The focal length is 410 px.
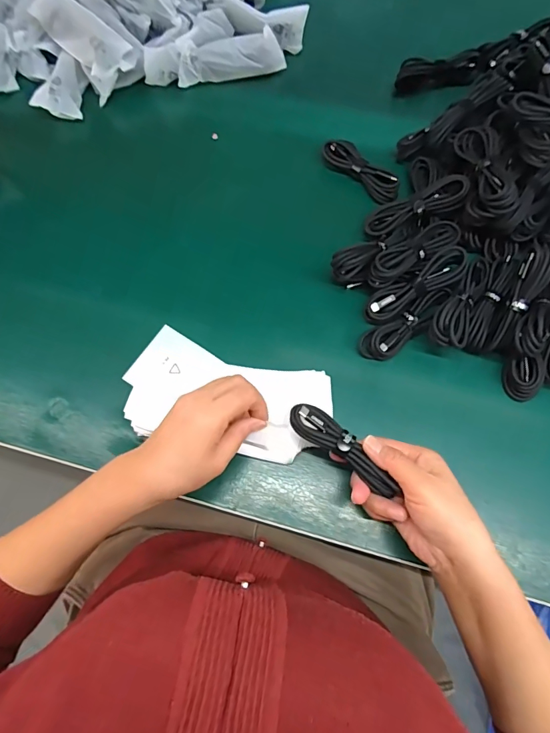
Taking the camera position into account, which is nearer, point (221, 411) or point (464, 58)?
point (221, 411)

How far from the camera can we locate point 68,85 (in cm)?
53.0

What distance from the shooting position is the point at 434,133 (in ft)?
1.53

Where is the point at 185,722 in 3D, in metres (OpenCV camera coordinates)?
(-0.041, 0.163, 0.182)

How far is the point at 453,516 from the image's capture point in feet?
0.97

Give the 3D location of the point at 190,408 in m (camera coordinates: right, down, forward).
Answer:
(-0.067, 0.033, 0.320)

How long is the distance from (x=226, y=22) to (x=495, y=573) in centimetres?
72.0

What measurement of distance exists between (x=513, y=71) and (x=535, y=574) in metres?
0.55

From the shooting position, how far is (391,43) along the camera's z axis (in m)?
0.58

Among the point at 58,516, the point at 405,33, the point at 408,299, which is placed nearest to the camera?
the point at 58,516

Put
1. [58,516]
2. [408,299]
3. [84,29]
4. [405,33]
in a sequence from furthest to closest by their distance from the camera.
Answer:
1. [405,33]
2. [84,29]
3. [408,299]
4. [58,516]

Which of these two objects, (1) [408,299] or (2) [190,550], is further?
(1) [408,299]

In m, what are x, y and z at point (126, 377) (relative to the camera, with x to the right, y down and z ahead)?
(-0.144, 0.011, 0.393)

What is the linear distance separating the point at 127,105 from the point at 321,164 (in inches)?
11.25

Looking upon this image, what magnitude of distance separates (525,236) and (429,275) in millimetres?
114

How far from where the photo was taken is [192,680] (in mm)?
198

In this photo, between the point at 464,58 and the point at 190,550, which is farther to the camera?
the point at 464,58

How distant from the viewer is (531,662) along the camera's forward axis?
0.28m

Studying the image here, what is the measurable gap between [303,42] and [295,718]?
731 mm

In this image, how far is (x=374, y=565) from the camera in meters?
0.44

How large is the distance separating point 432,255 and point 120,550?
446 millimetres

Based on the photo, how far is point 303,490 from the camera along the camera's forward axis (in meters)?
0.39

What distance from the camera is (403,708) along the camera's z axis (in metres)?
0.20
